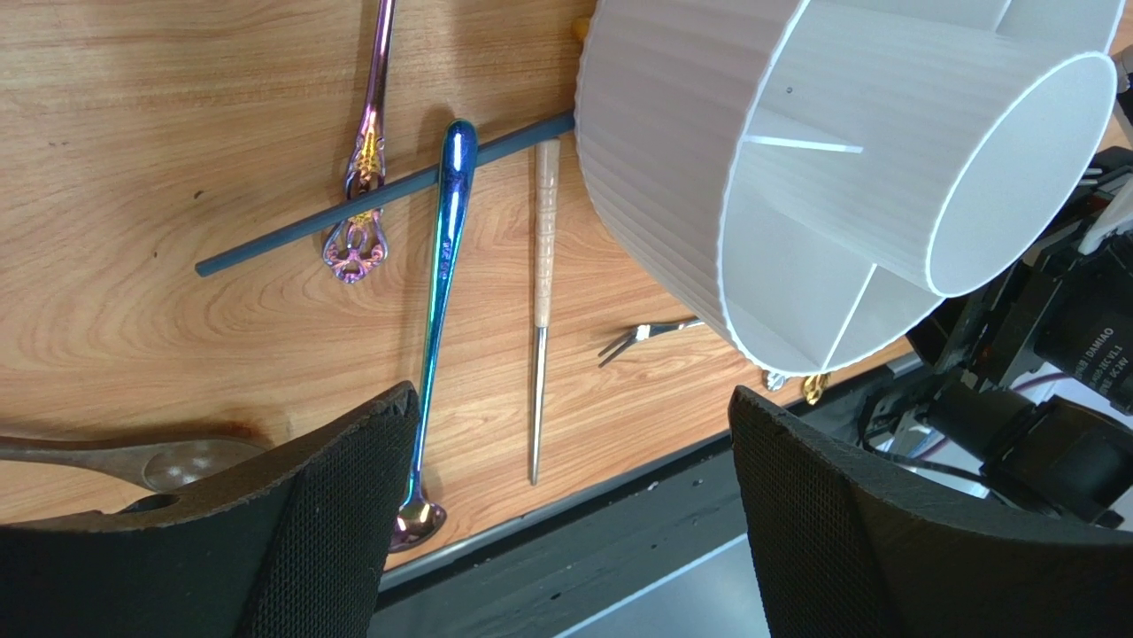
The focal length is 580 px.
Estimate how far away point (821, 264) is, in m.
0.189
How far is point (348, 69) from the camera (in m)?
0.164
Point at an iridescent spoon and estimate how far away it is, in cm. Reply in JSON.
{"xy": [440, 307], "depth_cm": 20.7}
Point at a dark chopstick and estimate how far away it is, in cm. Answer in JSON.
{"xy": [280, 237], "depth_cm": 16.8}
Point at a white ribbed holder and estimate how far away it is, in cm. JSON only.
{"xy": [692, 174], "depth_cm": 13.9}
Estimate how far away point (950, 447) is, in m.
0.554
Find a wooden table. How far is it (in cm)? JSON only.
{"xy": [159, 307], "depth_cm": 17.3}
